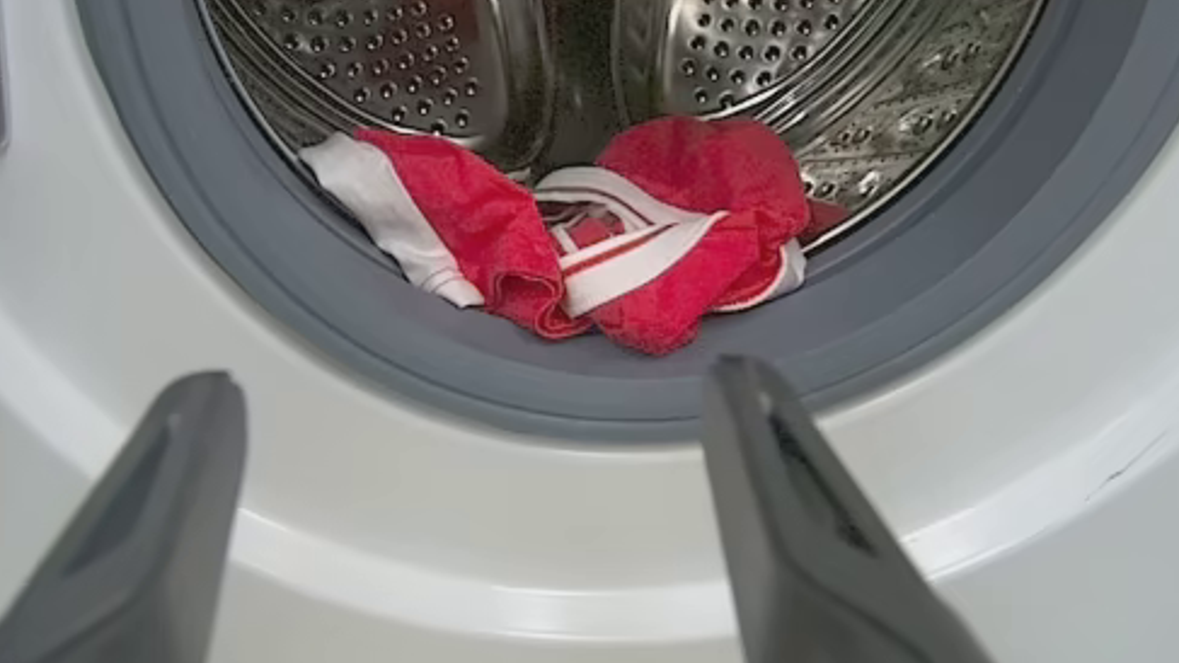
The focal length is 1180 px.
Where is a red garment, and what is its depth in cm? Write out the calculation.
Location: (642, 245)
Opposite edges: (384, 246), (803, 230)
Apparent size = √((803 − 384)² + (246 − 230)²) = 419 px
Physical size ≈ 14.6 cm
Depth = focal length × physical size / apparent size = 1180 × 14.6 / 419 = 41.1 cm
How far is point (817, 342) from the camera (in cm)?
37.8
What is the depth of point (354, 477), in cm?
38.6
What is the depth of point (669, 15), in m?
0.649
